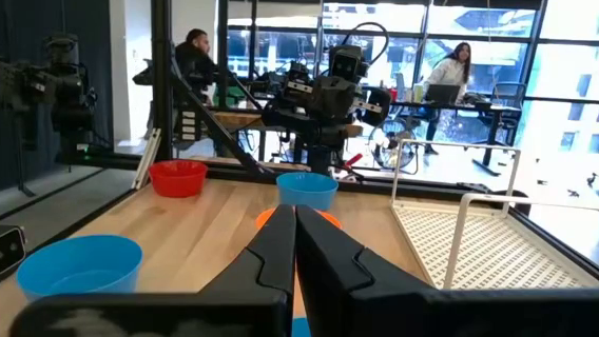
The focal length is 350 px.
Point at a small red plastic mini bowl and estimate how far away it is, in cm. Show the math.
Position in the image: (180, 185)
Edges: (151, 179), (204, 179)
Size in the image = 204 − 151 = 53 px
True size ≈ 10.1 cm
Depth = focal length × true size ÷ size in the image = 350 × 10.1 ÷ 53 = 66.7 cm
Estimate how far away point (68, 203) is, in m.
2.56
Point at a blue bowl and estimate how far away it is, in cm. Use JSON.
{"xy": [87, 264], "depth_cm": 40.6}
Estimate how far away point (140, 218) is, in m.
0.57
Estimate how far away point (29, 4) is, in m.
2.63
